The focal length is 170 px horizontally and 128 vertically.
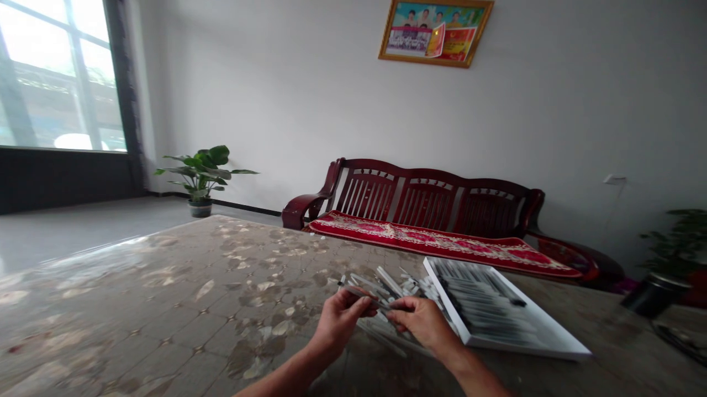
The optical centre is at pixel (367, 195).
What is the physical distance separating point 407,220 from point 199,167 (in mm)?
1792

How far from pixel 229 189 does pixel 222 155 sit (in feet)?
1.482

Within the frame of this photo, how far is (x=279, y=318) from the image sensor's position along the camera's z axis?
13.46 inches

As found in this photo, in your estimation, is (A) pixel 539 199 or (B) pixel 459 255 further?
(A) pixel 539 199

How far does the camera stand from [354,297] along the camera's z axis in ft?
1.083

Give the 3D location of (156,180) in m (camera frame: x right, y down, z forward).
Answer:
(-2.385, -0.230, 1.971)

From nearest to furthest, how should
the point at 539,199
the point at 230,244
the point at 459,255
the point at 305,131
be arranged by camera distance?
the point at 230,244 → the point at 459,255 → the point at 539,199 → the point at 305,131

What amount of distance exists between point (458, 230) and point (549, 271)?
1.908 ft

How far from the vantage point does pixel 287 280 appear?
0.444 metres

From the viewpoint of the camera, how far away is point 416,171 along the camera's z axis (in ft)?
4.802

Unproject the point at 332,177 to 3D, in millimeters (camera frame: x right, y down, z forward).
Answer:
(-292, -210, 1478)

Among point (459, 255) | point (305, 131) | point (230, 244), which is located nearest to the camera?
point (230, 244)

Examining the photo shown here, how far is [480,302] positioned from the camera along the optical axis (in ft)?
1.389

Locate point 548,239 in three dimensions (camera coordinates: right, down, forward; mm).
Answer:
(1314, 421, 1258)

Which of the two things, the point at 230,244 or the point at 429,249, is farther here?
the point at 429,249

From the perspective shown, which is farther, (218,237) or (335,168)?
(335,168)

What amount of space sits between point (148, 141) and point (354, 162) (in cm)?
211.5

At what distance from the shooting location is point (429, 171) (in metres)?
1.466

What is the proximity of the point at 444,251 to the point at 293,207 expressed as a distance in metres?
0.917

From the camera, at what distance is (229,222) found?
71.1 cm

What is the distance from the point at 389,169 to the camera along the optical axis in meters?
1.474

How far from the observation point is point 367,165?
4.801 ft

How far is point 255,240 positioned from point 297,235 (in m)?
0.142
